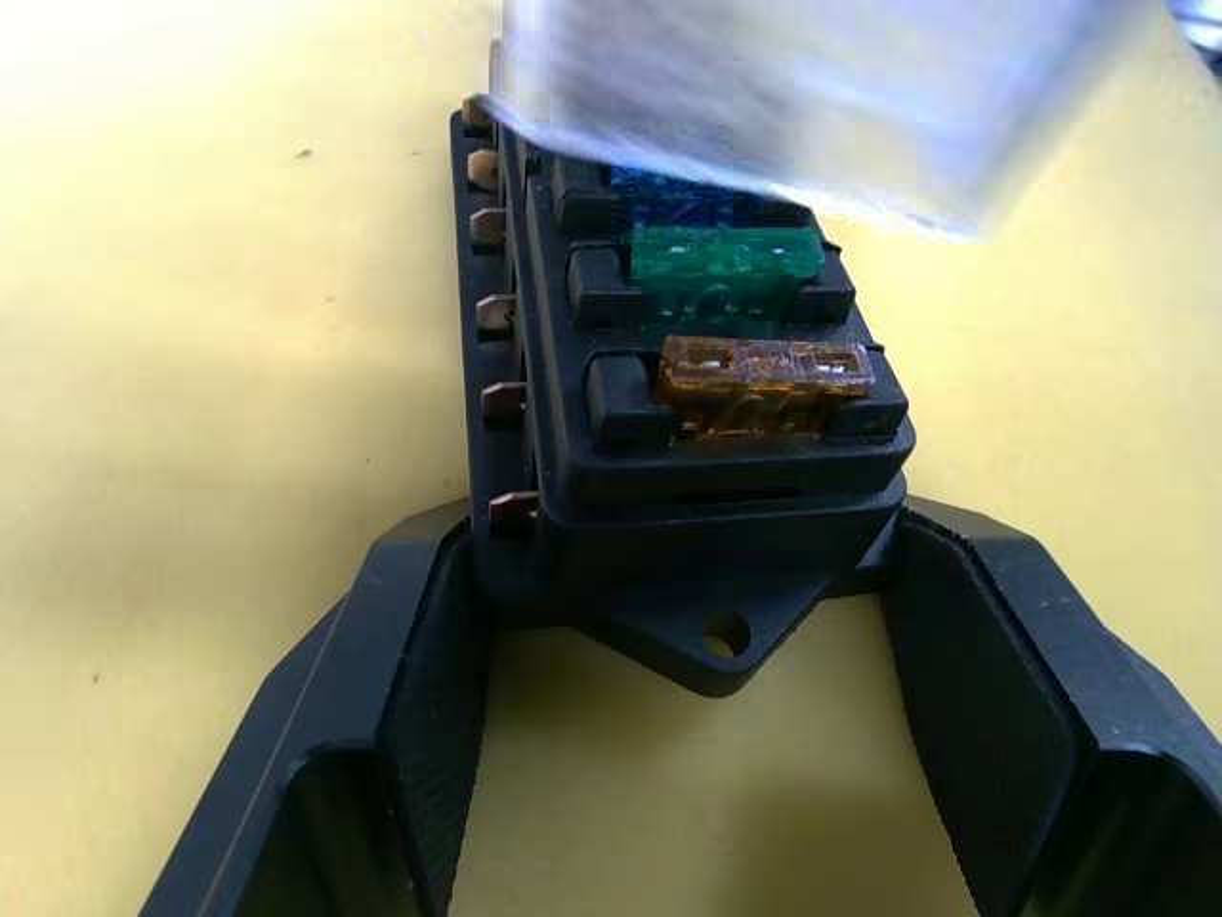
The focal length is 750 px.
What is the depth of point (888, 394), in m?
0.074
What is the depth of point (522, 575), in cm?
8.0
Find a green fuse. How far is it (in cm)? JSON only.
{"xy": [715, 276], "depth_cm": 7.7}
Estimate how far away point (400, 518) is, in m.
0.102
